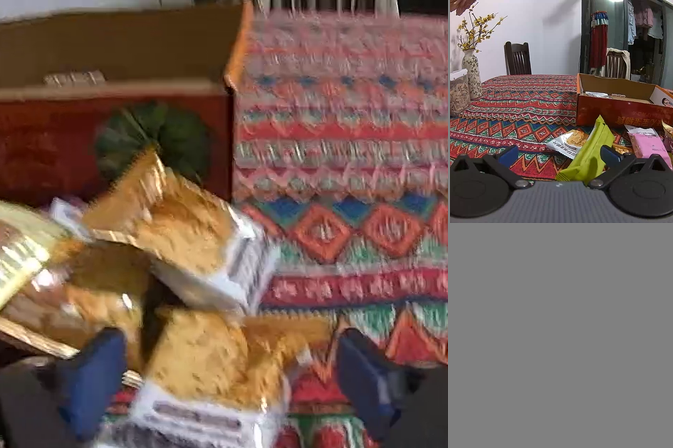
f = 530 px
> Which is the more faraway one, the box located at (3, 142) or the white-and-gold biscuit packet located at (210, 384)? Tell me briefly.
The box, by depth.
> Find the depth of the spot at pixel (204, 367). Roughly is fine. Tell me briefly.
15cm or so.
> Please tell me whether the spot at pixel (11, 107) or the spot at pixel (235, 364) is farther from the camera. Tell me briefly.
It would be the spot at pixel (11, 107).
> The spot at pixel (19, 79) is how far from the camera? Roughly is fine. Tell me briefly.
46cm.
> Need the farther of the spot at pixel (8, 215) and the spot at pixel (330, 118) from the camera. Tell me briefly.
The spot at pixel (330, 118), it's more distant.
